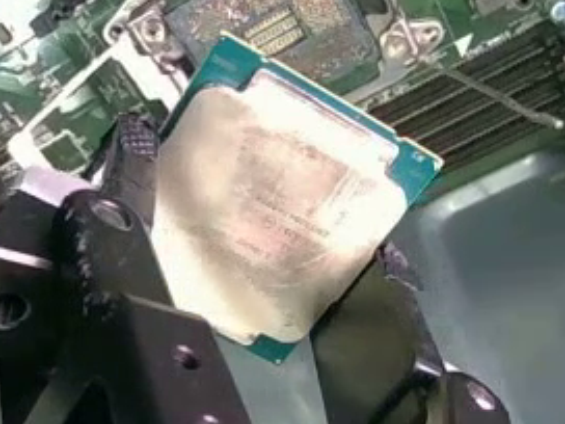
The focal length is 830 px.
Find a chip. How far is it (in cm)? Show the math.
Position in the image: (275, 206)
Edge pixels: (160, 143), (365, 265)
Span in the image = √((365 − 160)² + (265 − 143)²) = 239 px
Real span ≈ 4.2 cm
Depth = focal length × real span / span in the image = 830 × 4.2 / 239 = 14.6 cm
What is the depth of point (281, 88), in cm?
13.9
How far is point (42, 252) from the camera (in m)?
0.11
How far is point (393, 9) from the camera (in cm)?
27.9
